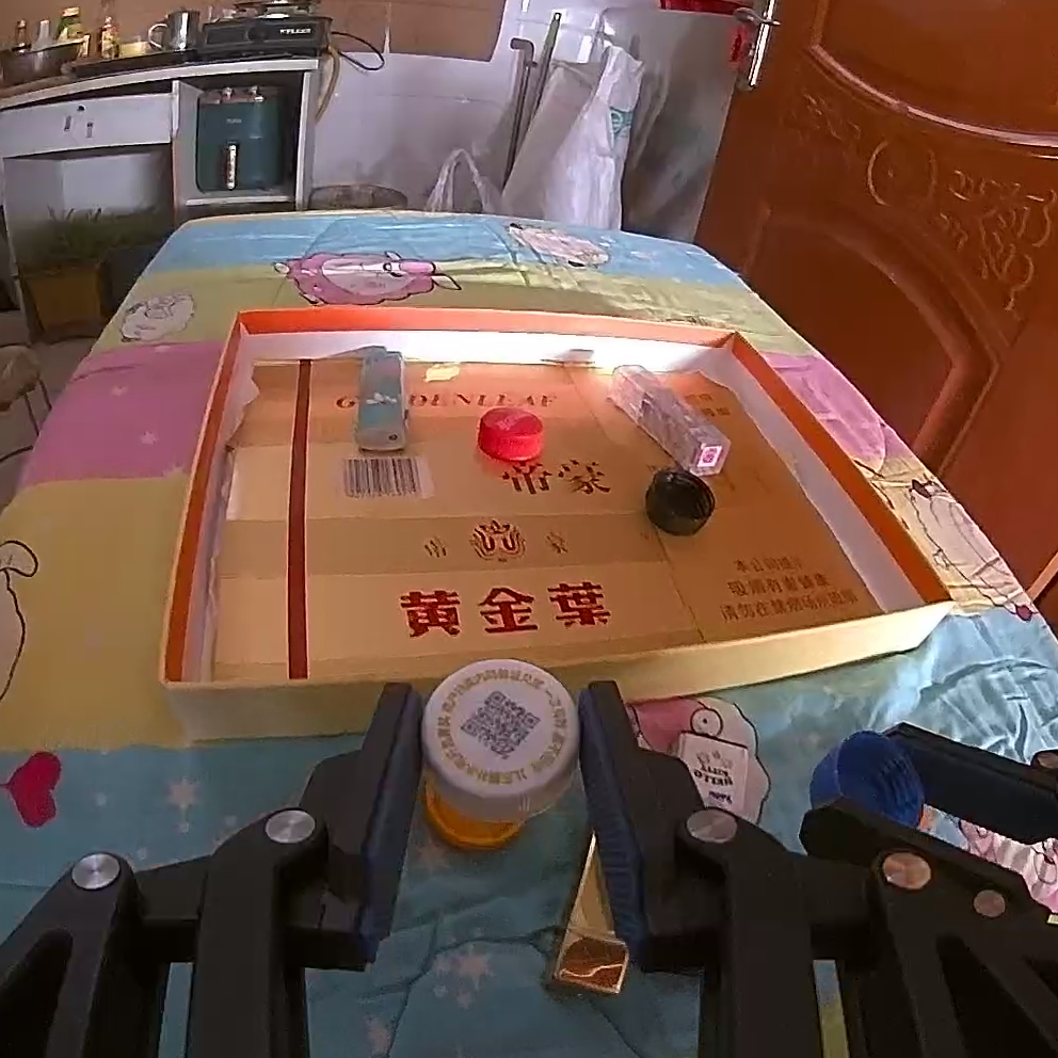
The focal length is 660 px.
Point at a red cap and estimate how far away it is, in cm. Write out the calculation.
Pixel: (512, 434)
Edge pixels: (478, 431), (542, 437)
Apparent span = √((542 - 478)² + (437 - 431)²) = 64 px
Actual span ≈ 2.9 cm
Distance = focal length · actual span / apparent span = 660 · 2.9 / 64 = 29.9 cm
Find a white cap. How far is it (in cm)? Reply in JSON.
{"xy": [500, 732], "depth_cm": 11.4}
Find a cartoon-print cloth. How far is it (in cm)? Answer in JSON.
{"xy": [50, 752], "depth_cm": 16.2}
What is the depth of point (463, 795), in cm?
10.9
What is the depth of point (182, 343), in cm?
34.3
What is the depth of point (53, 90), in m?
0.99
